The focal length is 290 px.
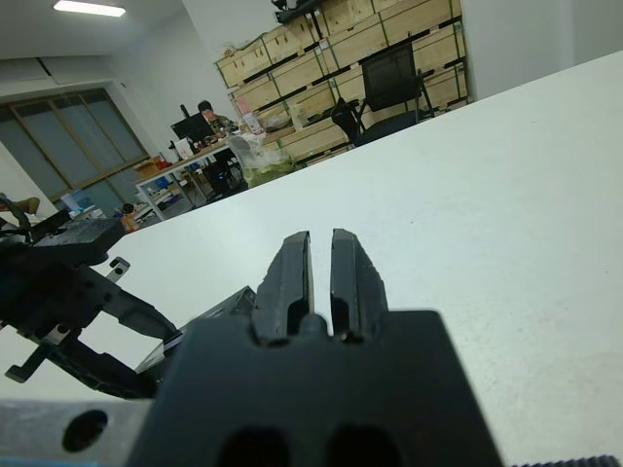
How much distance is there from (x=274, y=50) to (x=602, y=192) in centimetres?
262.2

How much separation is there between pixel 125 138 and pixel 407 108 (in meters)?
4.050

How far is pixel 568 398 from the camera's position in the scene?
0.135 m

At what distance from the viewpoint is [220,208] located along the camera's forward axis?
67.2 centimetres

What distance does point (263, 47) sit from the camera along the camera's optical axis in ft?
7.501

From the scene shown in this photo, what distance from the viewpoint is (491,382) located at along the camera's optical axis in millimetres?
154

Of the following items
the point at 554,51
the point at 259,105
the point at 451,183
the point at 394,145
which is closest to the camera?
the point at 451,183

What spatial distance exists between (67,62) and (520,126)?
16.477 ft

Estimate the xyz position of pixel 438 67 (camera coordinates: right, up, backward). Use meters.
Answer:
(0.859, 1.346, -2.122)

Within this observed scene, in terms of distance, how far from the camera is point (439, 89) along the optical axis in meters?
2.196

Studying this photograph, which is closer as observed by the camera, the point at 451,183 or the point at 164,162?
the point at 451,183

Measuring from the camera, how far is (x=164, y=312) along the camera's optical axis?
0.359 meters

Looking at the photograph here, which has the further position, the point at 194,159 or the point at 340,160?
the point at 194,159

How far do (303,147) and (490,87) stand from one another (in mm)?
1436

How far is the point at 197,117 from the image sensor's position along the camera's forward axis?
302.0 centimetres

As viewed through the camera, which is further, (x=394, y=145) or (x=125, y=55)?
(x=125, y=55)

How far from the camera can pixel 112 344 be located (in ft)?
1.117

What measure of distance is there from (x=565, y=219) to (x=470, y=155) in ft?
0.627

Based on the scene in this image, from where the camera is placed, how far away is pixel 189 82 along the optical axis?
366.7cm

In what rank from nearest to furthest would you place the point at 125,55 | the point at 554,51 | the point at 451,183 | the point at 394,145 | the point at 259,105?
the point at 451,183
the point at 394,145
the point at 554,51
the point at 259,105
the point at 125,55

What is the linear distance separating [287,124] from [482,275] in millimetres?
2533

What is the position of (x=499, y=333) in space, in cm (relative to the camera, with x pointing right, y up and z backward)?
(10.8, -5.0, -17.5)

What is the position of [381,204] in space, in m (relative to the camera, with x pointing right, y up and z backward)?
(0.076, 0.058, -0.372)
